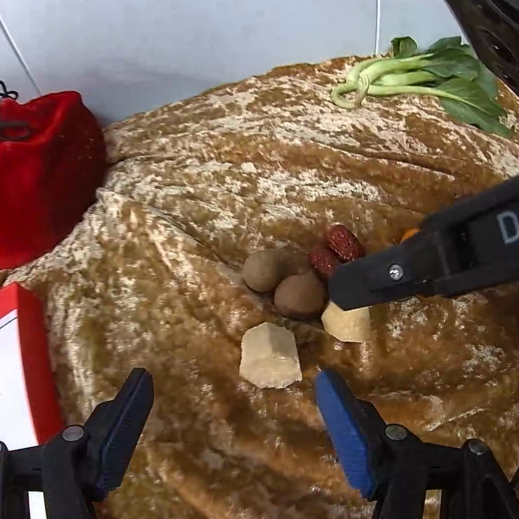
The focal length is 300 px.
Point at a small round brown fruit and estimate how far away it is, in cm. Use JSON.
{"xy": [299, 297], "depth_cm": 15.3}
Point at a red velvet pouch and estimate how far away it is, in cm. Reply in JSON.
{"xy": [26, 175], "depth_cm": 16.3}
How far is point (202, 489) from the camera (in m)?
0.117
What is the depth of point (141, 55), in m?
0.229
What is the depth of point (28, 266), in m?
0.208
